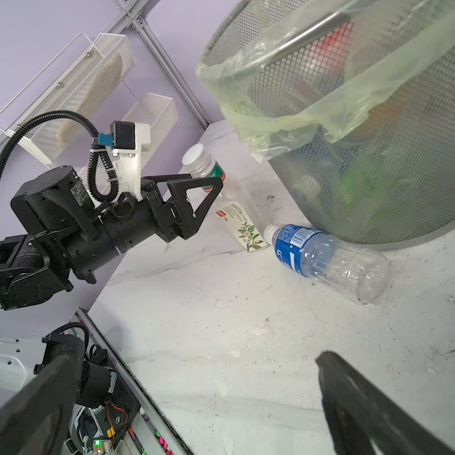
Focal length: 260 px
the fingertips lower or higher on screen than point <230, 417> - higher
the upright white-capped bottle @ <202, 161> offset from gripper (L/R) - 0.6 inches to the right
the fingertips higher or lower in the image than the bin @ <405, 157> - lower
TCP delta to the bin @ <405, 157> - 7.5 inches to the right, 1.2 inches up and 6.4 inches forward
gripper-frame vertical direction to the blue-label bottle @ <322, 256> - down
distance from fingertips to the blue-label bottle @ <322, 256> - 10.8 inches
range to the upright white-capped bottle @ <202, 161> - 13.9 inches
